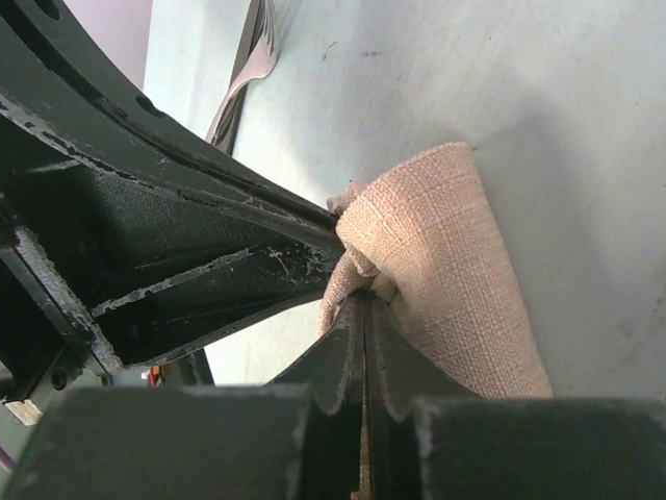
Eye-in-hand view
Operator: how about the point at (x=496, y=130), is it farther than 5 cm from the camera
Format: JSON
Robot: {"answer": true}
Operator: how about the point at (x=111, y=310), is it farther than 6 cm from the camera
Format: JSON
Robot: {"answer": true}
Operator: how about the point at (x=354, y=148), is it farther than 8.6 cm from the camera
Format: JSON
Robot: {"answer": true}
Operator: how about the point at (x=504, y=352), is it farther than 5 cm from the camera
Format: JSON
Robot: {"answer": true}
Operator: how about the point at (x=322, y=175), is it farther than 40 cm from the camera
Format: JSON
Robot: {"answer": false}
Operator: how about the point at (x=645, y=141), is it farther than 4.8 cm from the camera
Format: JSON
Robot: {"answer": true}
